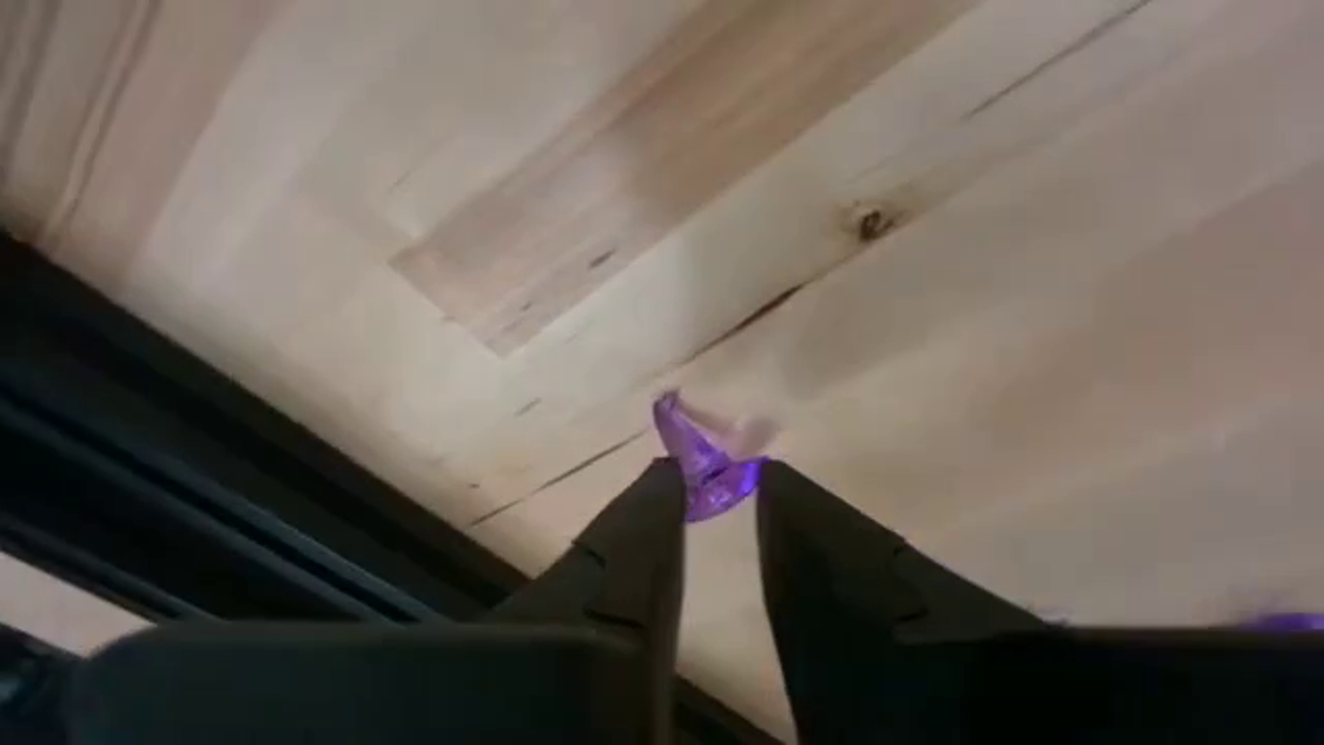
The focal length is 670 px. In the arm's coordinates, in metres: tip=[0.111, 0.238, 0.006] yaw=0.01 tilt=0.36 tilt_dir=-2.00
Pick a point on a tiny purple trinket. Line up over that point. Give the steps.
Tiny purple trinket: pixel (718, 477)
Where the gripper would land: (735, 432)
Offset right in the image ≈ -0.002 m
Offset up in the image ≈ -0.010 m
Image right, in the arm's axes = (cos(yaw), sin(yaw)) = (cos(0.01), sin(0.01)) = (1.000, 0.010)
Image up, in the arm's axes = (-sin(yaw), cos(yaw)) = (-0.010, 1.000)
Move = offset right × image right + offset up × image up = -0.002 × (1.000, 0.010) + (-0.010) × (-0.010, 1.000) = (-0.002, -0.010) m
New position = tip + move = (0.111, 0.238) + (-0.002, -0.010) = (0.109, 0.228) m
Length of the move = √((-0.002)² + (-0.010)²) = 0.010 m
Lined up before the move (within 0.02 m)? 0.010 < 0.02, so yes
